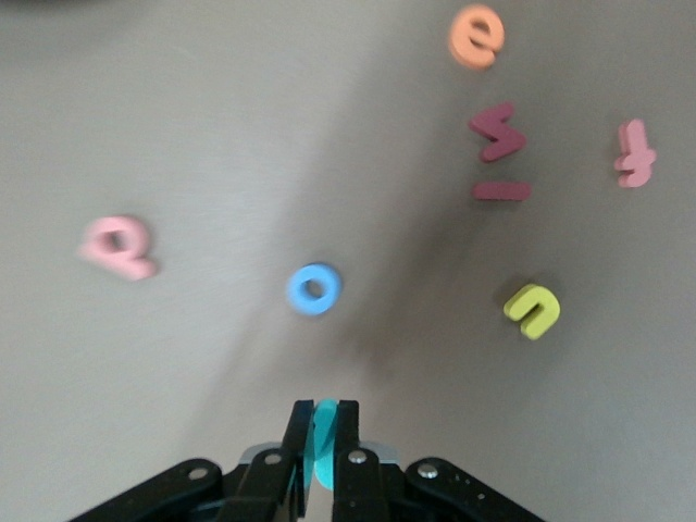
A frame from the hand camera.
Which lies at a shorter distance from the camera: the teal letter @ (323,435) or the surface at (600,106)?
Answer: teal letter @ (323,435)
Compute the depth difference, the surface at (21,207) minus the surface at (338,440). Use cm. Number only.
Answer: 7.5
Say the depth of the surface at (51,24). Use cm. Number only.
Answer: 19.7
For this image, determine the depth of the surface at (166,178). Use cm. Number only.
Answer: 20.8
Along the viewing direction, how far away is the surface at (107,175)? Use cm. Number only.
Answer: 20.6
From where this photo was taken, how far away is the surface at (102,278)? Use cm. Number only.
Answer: 21.2
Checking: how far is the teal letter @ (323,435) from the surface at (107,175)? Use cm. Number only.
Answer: 16.3
